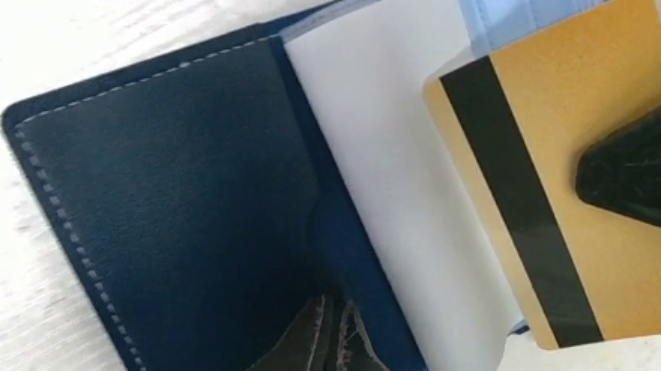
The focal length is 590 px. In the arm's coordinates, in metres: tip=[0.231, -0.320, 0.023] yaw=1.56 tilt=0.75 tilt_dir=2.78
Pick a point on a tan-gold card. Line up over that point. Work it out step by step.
Tan-gold card: at (594, 275)
Spot straight below the gripper: (323, 305)
Gap right in the picture ≈ 0.065 m
Gap up in the picture ≈ 0.010 m
Picture right, in the arm's axes = (cos(yaw), sin(yaw)) = (cos(1.56), sin(1.56)) = (0.011, 1.000)
Picture up, in the arm's axes = (-sin(yaw), cos(yaw)) = (-1.000, 0.011)
Move = gap right * picture right + gap up * picture up = 0.065 * (0.011, 1.000) + 0.010 * (-1.000, 0.011) = (-0.009, 0.065) m
Target = tip + move = (0.231, -0.320) + (-0.009, 0.065) = (0.222, -0.255) m
Distance to move = sqrt((-0.009)^2 + 0.065^2) = 0.066 m
Already lined up (within 0.02 m)? 0.066 >= 0.02, so no
